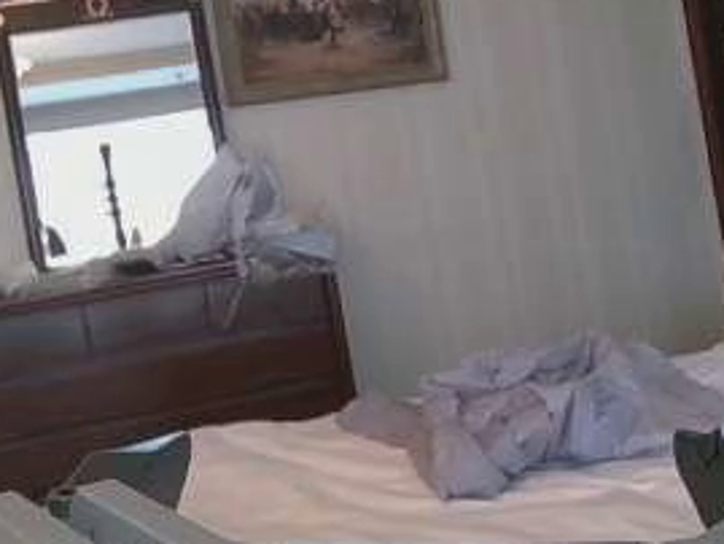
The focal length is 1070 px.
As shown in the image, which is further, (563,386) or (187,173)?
(187,173)

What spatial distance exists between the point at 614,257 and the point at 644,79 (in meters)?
0.681

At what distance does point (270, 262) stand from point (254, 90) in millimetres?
771

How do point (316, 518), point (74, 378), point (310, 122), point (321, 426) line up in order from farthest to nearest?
1. point (310, 122)
2. point (74, 378)
3. point (321, 426)
4. point (316, 518)

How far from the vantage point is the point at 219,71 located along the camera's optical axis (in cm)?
362.9

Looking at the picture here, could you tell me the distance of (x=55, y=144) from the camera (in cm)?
350.8

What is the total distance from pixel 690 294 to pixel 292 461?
2835mm

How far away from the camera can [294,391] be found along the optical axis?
3242 mm

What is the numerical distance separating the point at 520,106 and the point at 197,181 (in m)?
1.262

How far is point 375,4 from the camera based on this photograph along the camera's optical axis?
3741 mm

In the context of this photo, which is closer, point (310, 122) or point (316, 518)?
point (316, 518)

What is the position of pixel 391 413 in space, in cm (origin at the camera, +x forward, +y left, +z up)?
(157.2, -4.4, -20.6)

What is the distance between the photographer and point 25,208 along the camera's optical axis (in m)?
3.492

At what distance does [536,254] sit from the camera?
3888 mm

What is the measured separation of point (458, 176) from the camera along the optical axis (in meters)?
3.825

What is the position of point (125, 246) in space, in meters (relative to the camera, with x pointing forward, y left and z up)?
(3.546, 0.787, 0.088)

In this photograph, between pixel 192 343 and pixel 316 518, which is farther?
pixel 192 343

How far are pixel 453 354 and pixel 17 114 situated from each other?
1.709 meters

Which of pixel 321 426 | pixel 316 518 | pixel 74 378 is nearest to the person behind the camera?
pixel 316 518

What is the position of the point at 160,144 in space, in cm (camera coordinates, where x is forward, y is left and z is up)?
(357.2, 67.9, 43.4)

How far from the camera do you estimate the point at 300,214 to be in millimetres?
3397

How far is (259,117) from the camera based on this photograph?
368.1 centimetres

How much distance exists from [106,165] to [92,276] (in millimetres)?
497
